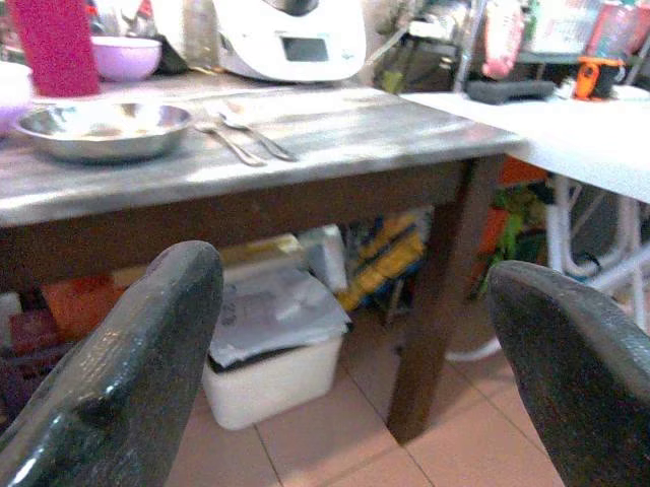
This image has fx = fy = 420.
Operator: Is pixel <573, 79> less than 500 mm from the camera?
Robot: Nope
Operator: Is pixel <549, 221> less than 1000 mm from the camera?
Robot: Yep
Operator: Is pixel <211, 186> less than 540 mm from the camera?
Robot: Yep
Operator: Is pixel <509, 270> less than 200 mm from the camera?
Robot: Yep
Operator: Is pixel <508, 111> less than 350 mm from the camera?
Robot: Nope
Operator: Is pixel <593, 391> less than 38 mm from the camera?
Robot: Nope
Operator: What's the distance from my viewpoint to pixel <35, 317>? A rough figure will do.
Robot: 883 mm from the camera.
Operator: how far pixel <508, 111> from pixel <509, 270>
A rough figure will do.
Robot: I'd say 788 mm.
